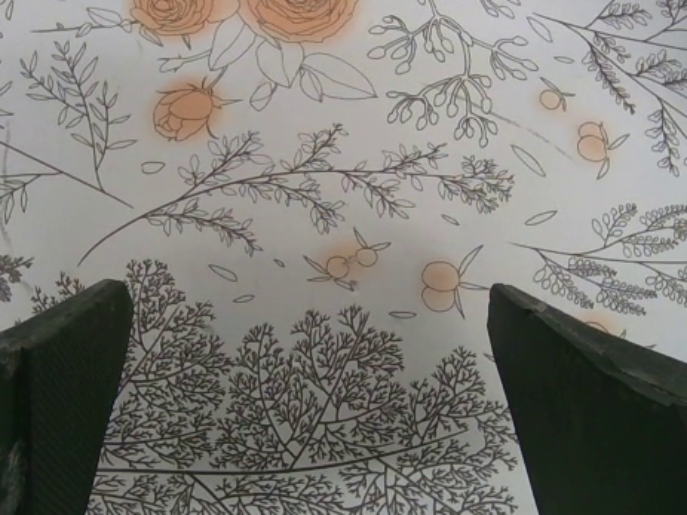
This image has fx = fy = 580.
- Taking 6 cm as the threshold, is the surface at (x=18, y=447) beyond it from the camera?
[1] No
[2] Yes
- [2] Yes
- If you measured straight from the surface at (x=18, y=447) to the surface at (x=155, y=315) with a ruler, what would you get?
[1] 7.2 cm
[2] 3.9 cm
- [1] 7.2 cm
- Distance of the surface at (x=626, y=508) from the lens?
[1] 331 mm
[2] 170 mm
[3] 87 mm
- [3] 87 mm
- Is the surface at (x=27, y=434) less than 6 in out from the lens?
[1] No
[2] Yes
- [2] Yes
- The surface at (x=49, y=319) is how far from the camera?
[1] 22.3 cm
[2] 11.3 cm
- [2] 11.3 cm
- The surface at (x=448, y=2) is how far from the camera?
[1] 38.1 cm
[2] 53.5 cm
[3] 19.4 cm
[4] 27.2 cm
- [3] 19.4 cm
